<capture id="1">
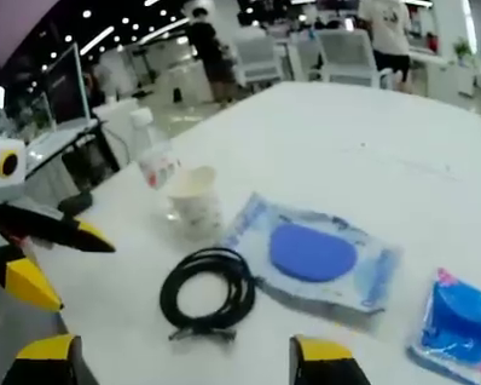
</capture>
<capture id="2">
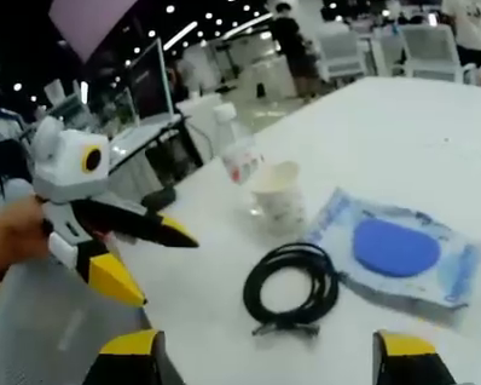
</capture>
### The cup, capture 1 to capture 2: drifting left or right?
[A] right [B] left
[A]

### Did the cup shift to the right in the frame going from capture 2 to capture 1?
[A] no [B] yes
[A]

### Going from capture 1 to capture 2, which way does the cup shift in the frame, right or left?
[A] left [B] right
[B]

